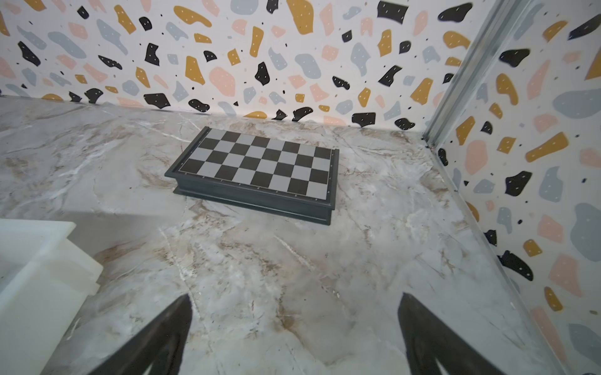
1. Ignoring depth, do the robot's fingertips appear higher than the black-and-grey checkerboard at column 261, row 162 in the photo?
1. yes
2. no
2. no
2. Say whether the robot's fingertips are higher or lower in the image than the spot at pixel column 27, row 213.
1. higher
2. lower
2. lower
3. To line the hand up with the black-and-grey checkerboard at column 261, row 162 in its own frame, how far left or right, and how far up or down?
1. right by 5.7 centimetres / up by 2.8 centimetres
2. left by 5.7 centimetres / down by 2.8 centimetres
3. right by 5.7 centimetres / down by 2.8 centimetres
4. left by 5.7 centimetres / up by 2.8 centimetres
2. left by 5.7 centimetres / down by 2.8 centimetres
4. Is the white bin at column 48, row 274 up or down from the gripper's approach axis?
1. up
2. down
2. down
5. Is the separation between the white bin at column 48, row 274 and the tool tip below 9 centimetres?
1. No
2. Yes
1. No
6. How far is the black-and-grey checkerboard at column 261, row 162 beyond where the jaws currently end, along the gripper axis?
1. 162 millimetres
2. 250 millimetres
2. 250 millimetres
